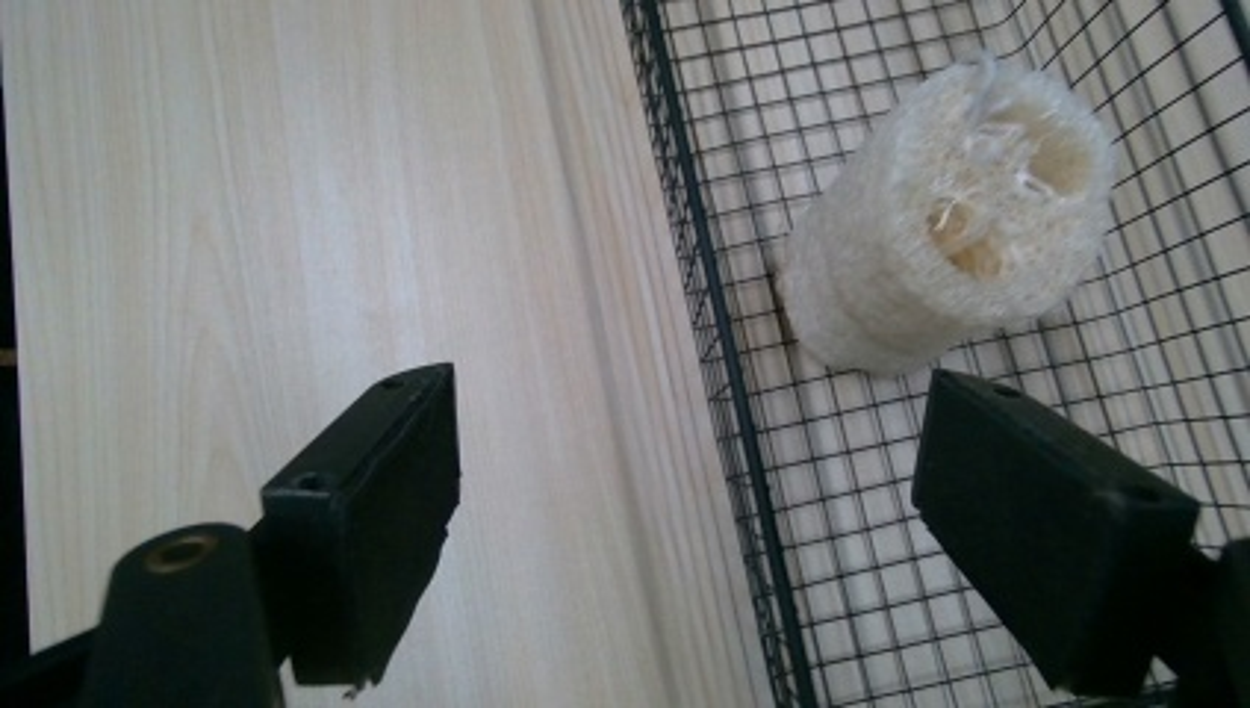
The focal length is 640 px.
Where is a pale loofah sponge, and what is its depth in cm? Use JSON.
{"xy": [944, 243], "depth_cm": 15.0}
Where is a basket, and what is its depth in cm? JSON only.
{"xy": [770, 78], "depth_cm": 24.3}
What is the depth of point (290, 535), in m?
0.064
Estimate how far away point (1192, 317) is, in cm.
22.4
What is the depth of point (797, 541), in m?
0.215
